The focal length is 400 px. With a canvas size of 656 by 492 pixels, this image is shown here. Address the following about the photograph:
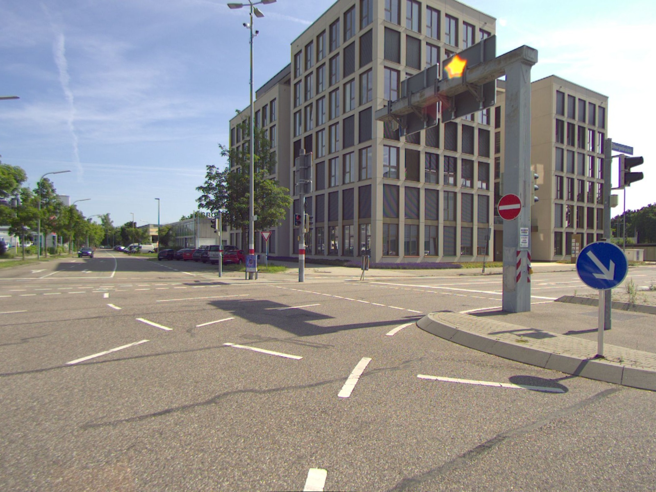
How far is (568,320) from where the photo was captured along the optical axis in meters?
8.16

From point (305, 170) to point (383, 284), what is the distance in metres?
7.19

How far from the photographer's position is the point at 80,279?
1735cm

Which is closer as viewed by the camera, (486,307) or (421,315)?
(421,315)

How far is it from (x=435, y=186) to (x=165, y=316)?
122 ft

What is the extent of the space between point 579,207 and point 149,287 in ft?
198

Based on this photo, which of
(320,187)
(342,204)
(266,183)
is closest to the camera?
(266,183)

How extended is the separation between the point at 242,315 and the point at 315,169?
39.2 m

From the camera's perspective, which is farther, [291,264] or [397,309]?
[291,264]

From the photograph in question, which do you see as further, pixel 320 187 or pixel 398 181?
pixel 320 187

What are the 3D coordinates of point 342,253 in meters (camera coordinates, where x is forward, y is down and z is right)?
(41.48, 0.78, 1.49)

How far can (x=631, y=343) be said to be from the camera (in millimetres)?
6484

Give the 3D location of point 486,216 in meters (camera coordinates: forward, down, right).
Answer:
(46.18, -3.19, 17.79)

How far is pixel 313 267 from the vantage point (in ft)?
100

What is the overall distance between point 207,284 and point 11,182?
1681 cm

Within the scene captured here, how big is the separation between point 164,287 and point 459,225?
119ft

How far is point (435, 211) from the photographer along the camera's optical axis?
4187 centimetres

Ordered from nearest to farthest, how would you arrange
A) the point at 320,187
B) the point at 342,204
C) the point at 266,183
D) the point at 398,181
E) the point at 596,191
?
the point at 266,183 → the point at 398,181 → the point at 342,204 → the point at 320,187 → the point at 596,191

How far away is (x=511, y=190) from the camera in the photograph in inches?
375

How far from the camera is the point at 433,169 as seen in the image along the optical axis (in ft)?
138

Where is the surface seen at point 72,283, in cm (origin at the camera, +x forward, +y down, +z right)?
(1536, 140, -994)

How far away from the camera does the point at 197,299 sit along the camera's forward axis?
10599 mm

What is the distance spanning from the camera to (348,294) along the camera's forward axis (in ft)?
39.9
